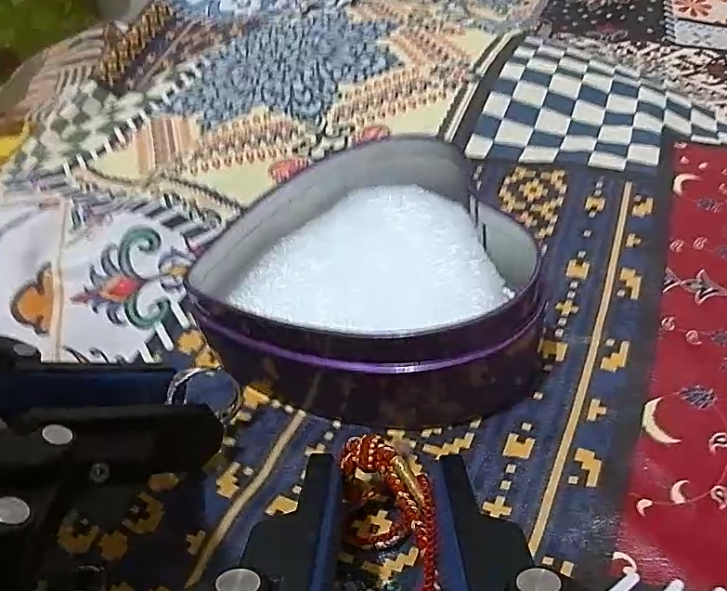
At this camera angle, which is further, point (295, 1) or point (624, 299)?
point (295, 1)

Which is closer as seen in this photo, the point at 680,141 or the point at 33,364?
the point at 33,364

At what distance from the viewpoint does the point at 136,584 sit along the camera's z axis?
0.407ft

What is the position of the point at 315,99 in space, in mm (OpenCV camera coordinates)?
(-24, -96, 270)

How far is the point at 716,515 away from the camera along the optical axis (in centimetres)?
10.7

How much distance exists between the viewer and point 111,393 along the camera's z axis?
142 millimetres

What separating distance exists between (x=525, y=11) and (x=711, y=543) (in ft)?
1.85

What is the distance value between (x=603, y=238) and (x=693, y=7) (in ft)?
1.52

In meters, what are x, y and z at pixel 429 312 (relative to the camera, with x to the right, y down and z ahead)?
(0.017, 0.004, 0.148)

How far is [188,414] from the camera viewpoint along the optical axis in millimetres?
134

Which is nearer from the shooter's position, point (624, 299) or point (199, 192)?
point (624, 299)

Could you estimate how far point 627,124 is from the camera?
23.6 centimetres

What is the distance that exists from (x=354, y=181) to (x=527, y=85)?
0.11m

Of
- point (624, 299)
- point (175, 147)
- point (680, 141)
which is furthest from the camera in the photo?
point (175, 147)

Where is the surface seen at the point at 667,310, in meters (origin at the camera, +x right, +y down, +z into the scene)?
(0.092, 0.004, 0.158)

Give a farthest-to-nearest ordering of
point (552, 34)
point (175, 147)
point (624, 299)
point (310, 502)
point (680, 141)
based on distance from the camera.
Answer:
point (552, 34) → point (175, 147) → point (680, 141) → point (624, 299) → point (310, 502)

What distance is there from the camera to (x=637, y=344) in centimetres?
15.2

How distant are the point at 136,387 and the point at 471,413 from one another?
0.297 ft

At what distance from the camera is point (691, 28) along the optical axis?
452 mm

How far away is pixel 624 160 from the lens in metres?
0.21

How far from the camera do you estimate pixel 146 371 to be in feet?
0.50

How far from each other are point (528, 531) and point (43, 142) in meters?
0.48

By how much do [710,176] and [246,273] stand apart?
7.18 inches
